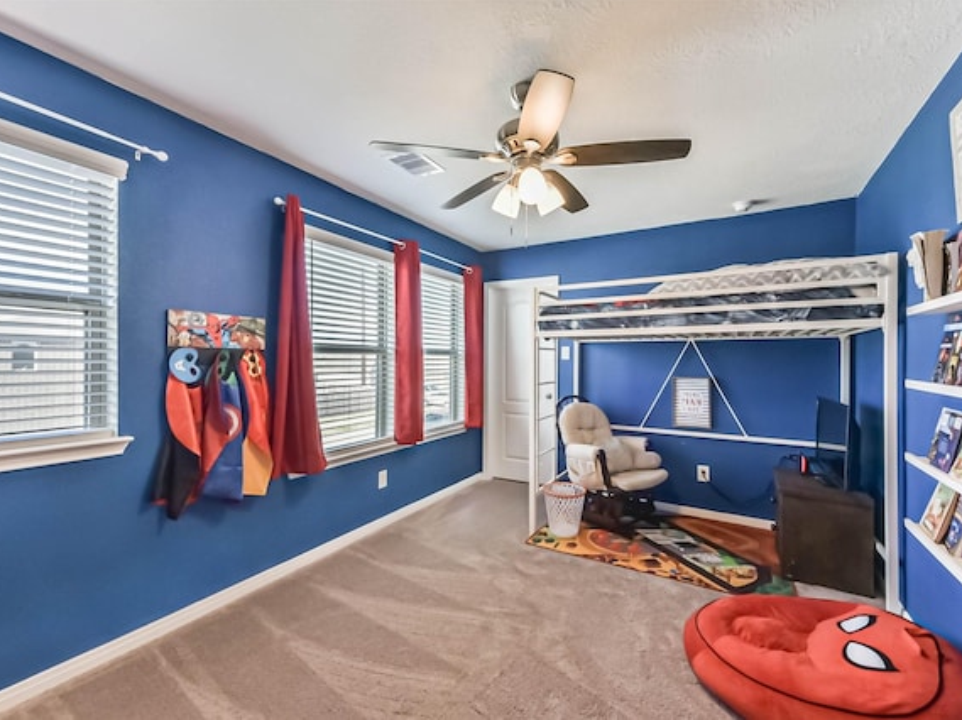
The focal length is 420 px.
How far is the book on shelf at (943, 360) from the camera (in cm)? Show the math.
Edges: (951, 330), (939, 383)
Physical size ≈ 20.3 cm
Apparent size = √((951 - 939)² + (383 - 330)²) = 54 px
Distance = focal length × physical size / apparent size = 420 × 20.3 / 54 = 157.9 cm
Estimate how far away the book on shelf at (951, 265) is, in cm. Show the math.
Edges: (950, 238), (950, 293)
Physical size ≈ 19.7 cm
Apparent size = 293 - 238 = 55 px
Distance = focal length × physical size / apparent size = 420 × 19.7 / 55 = 150.4 cm
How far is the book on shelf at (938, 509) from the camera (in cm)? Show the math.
Edges: (953, 489), (930, 538)
Physical size ≈ 19.3 cm
Apparent size = √((953 - 930)² + (538 - 489)²) = 54 px
Distance = focal length × physical size / apparent size = 420 × 19.3 / 54 = 150.1 cm
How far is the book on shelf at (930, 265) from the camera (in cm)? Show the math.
Edges: (928, 230), (928, 300)
Physical size ≈ 25.9 cm
Apparent size = 300 - 230 = 70 px
Distance = focal length × physical size / apparent size = 420 × 25.9 / 70 = 155.4 cm
